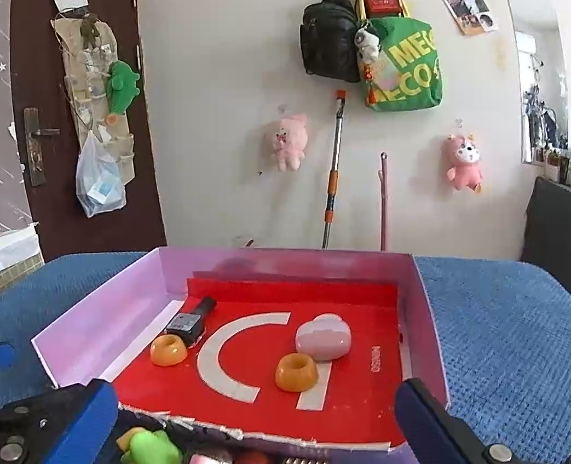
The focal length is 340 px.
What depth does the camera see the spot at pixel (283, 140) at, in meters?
1.329 m.
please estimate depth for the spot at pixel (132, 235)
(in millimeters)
1367 mm.
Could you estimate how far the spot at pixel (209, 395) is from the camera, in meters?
0.249 m.
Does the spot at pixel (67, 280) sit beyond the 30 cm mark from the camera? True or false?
True.
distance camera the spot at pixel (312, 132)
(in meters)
1.388 m.
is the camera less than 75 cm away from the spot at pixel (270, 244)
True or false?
False.
